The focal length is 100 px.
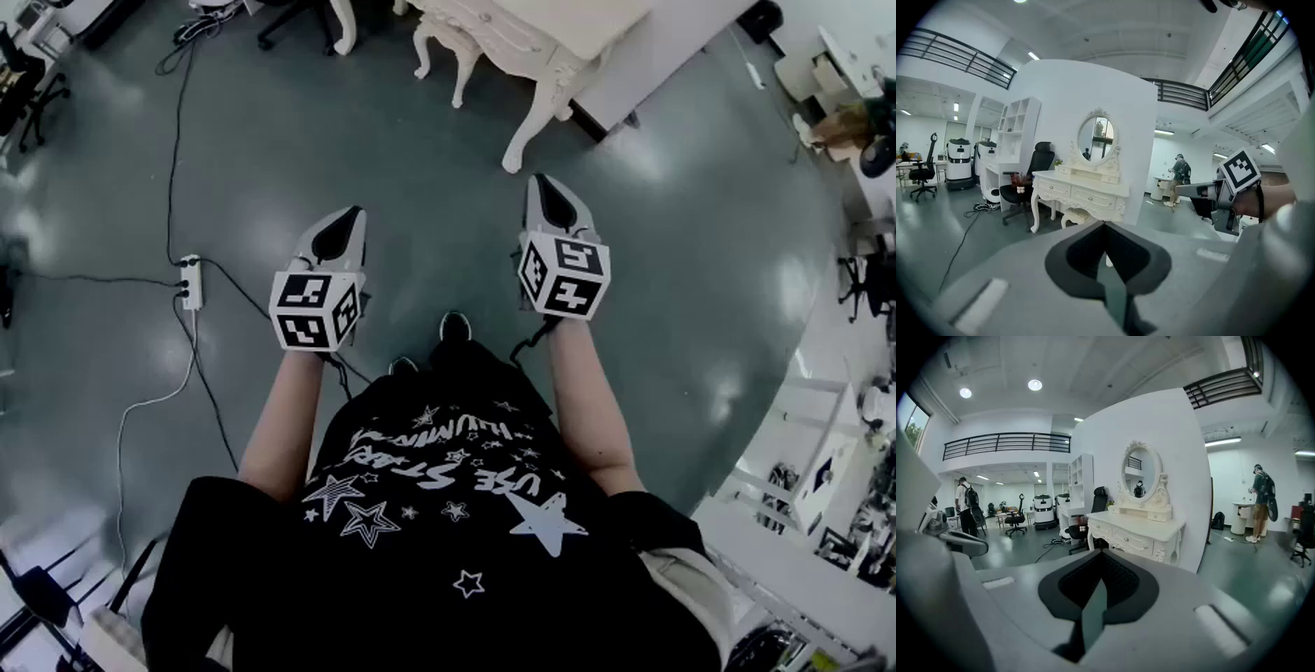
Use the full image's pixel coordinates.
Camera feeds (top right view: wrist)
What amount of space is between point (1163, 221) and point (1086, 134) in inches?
92.22

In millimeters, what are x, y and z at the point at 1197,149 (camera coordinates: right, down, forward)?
(3320, -665, 3040)

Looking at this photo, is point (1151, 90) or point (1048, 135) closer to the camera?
point (1151, 90)

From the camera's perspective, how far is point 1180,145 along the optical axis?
319.7 cm

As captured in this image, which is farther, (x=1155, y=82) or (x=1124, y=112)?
(x=1155, y=82)

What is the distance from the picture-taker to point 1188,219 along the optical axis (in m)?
2.050

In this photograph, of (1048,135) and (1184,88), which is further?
(1184,88)

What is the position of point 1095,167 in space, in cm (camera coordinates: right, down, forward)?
(-11.6, -0.4, 119.6)

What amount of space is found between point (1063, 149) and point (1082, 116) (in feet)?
1.726

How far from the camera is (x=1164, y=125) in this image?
306.9 centimetres

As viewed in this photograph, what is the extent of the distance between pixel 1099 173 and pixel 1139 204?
605 mm

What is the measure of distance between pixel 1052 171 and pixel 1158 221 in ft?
7.434

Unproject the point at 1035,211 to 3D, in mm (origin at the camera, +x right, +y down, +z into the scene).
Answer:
(-786, 490, 971)

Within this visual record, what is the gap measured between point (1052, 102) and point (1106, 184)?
63.97 inches

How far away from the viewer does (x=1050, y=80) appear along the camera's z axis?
149.8 cm

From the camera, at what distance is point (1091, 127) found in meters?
1.267

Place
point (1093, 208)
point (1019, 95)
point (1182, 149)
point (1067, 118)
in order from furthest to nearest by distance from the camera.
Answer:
point (1182, 149) > point (1019, 95) > point (1067, 118) > point (1093, 208)

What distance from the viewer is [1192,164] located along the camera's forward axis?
10.163ft

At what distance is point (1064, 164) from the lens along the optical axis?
4.262 ft

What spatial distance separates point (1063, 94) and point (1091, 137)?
970mm

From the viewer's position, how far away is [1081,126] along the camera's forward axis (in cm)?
124.7

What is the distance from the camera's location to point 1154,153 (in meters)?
3.446

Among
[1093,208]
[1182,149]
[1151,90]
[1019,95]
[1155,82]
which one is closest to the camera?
[1093,208]
